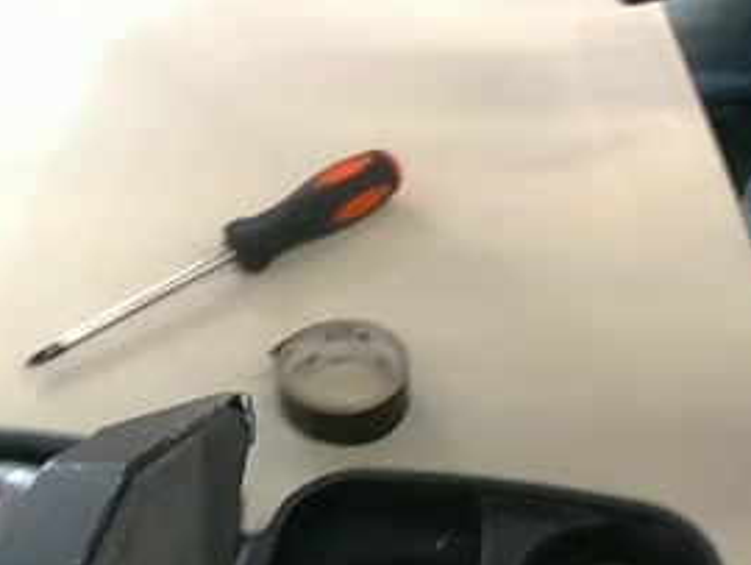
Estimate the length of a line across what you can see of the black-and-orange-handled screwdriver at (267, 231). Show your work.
Physical span: about 15.4 cm
Edges: (53, 339), (399, 166)
Apparent span = sqrt((399 - 53)^2 + (339 - 166)^2) = 387 px
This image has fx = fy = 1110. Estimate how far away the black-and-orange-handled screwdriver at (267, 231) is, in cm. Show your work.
Distance = focal length * physical span / apparent span = 1110 * 15.4 / 387 = 44.2 cm
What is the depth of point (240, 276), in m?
0.430
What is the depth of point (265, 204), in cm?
46.3
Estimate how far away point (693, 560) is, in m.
0.327
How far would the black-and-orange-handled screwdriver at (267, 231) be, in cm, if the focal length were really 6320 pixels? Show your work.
Distance = focal length * physical span / apparent span = 6320 * 15.4 / 387 = 251.5 cm
